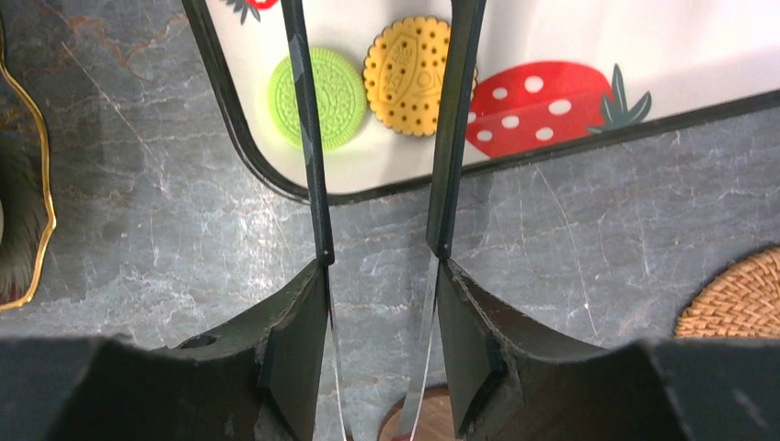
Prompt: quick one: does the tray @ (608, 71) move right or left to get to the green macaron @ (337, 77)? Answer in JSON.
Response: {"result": "left"}

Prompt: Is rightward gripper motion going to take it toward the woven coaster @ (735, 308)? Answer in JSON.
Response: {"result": true}

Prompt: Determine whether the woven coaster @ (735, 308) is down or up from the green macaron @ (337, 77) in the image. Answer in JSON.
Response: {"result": "down"}

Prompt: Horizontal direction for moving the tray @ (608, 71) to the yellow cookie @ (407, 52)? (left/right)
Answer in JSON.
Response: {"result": "left"}

